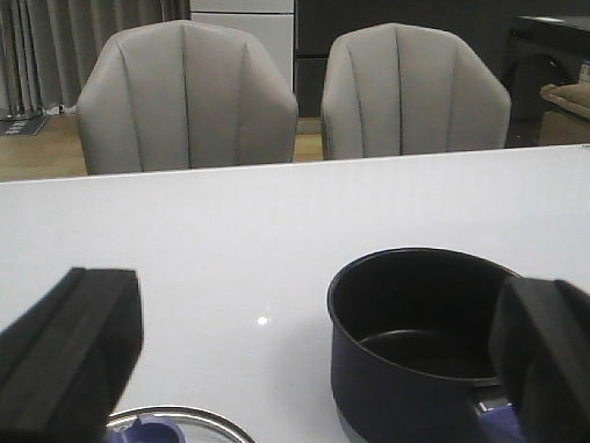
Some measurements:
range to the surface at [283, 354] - 0.512 m.
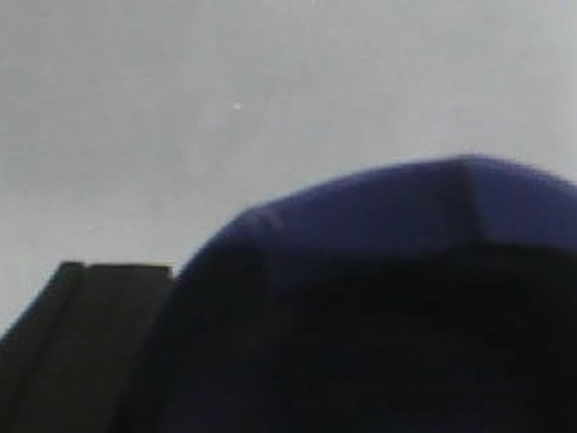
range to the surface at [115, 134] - 0.155 m.
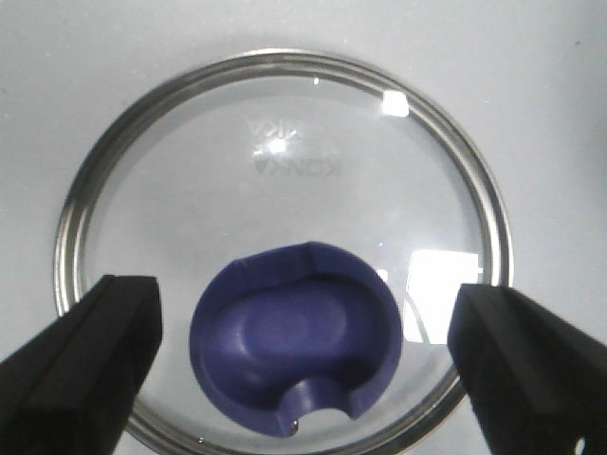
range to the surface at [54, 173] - 0.176 m.
